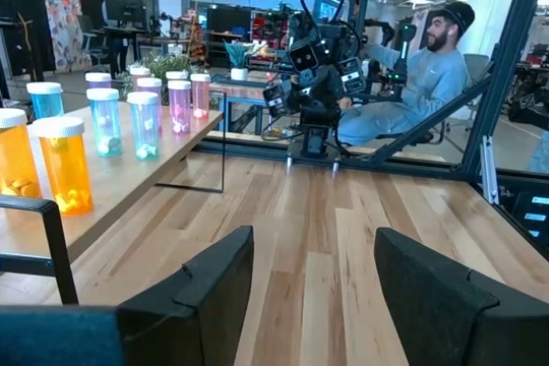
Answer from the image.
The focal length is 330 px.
What lateral offset do the fingertips have to make up to be aligned with the pink bottle @ (179, 86)?
Answer: 14.5 cm left, more or less.
teleop check: sideways distance from claw to the white cap @ (52, 127)?
Answer: 15.4 cm left.
What depth would a depth sensor at the camera report for the white cap @ (52, 127)?
Answer: 19.5 cm or so.
Given the gripper's current pointing direction, how far ahead of the fingertips is the pink bottle @ (179, 86)?
Answer: That'd be 31.3 cm.
